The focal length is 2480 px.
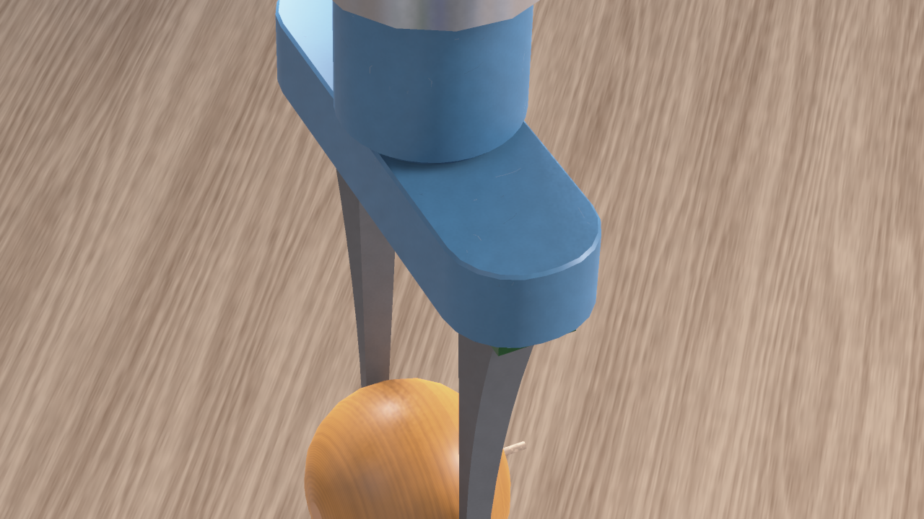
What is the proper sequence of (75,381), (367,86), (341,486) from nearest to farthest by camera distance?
(367,86) → (341,486) → (75,381)

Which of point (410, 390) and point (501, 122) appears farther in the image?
point (410, 390)

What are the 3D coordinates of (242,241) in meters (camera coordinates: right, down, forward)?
(-0.187, -0.015, 2.108)

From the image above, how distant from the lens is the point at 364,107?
636 mm

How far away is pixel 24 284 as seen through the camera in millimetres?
2064

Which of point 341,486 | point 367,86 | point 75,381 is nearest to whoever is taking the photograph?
point 367,86

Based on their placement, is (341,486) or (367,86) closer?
(367,86)

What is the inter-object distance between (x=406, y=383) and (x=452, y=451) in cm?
3.0

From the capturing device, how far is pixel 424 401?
73.8 centimetres

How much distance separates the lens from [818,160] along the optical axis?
2.198m

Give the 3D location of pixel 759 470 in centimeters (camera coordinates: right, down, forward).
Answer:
(22.9, 16.3, 191.1)

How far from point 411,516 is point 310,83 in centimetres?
13.4

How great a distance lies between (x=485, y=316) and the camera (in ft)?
2.043

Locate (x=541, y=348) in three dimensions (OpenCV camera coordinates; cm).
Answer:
(6.5, 7.2, 201.2)

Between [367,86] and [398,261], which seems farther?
[398,261]

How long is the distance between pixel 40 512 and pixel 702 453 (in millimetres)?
509

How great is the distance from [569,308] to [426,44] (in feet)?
0.250

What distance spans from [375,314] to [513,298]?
13.9 centimetres

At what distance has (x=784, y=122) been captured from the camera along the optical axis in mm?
2239

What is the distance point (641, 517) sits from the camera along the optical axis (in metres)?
1.872

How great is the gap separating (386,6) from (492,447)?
5.96 inches

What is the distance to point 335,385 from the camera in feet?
6.487

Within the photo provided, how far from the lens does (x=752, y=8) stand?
2372 millimetres
